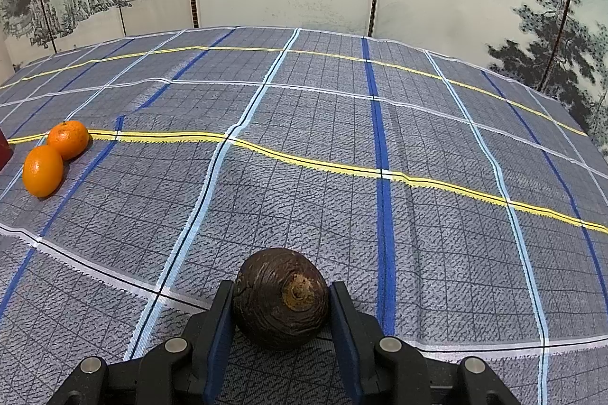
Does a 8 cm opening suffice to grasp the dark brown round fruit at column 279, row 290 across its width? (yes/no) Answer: Yes.
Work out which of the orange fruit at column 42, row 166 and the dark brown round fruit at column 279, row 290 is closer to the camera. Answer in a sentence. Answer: From the camera's viewpoint, the closer of the orange fruit at column 42, row 166 and the dark brown round fruit at column 279, row 290 is the dark brown round fruit.
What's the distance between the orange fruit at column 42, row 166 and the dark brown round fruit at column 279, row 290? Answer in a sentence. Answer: The distance of the orange fruit at column 42, row 166 from the dark brown round fruit at column 279, row 290 is about 7.3 in.
